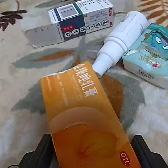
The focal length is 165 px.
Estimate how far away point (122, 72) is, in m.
0.162
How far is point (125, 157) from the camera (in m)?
0.089
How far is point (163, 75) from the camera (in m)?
0.137
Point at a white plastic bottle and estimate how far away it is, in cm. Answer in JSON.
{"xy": [121, 41], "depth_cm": 15.8}
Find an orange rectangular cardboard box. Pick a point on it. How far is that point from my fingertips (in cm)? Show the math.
Where the fingertips would meet: pixel (93, 140), depth: about 12.9 cm
Orange rectangular cardboard box: pixel (86, 124), depth: about 10.4 cm
Ahead = object depth - fingertip depth = 10.4 - 12.9 = -2.5 cm
Right of the fingertips: about -0.4 cm
Down from the fingertips: about -1.8 cm
Straight-line distance = sqrt(ahead^2 + right^2 + down^2) = sqrt((-2.5)^2 + (-0.4)^2 + (-1.8)^2) = 3.1 cm
